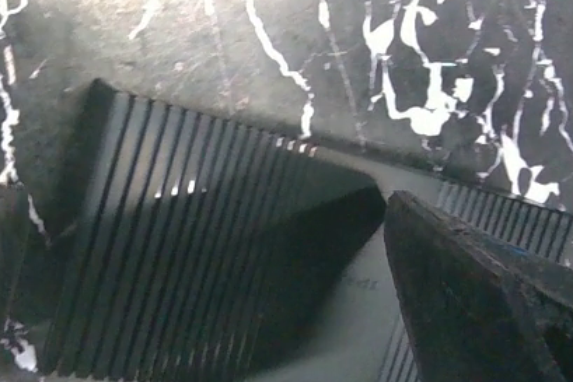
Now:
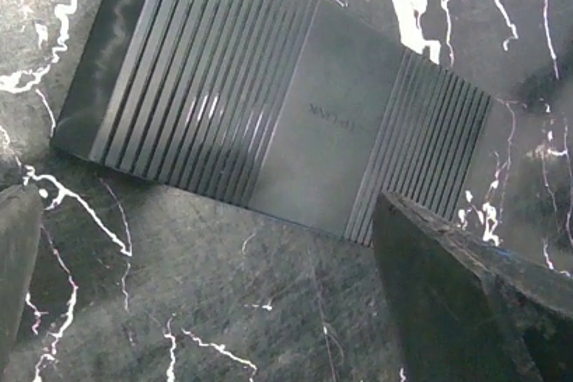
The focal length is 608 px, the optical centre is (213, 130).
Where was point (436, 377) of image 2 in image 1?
on the gripper
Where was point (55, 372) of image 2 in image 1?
out of view
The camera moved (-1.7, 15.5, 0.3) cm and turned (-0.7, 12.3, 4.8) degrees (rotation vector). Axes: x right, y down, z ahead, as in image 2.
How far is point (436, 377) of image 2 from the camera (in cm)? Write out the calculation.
Same point in image 1: it moves with the camera, so can't triangulate
Estimated depth: about 10.8 cm
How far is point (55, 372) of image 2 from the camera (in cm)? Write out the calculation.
Same point in image 1: out of view, so can't triangulate
Estimated depth: about 17.4 cm
